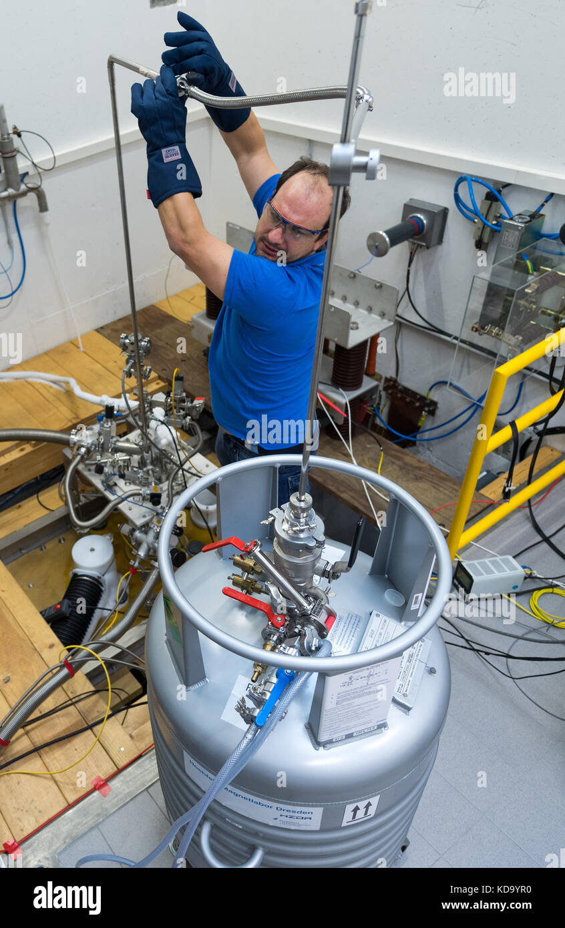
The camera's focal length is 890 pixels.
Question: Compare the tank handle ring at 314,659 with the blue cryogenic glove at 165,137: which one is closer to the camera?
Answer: the tank handle ring

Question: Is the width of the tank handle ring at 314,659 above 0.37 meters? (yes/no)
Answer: yes

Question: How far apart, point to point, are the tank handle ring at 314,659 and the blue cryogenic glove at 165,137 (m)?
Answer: around 1.37 meters

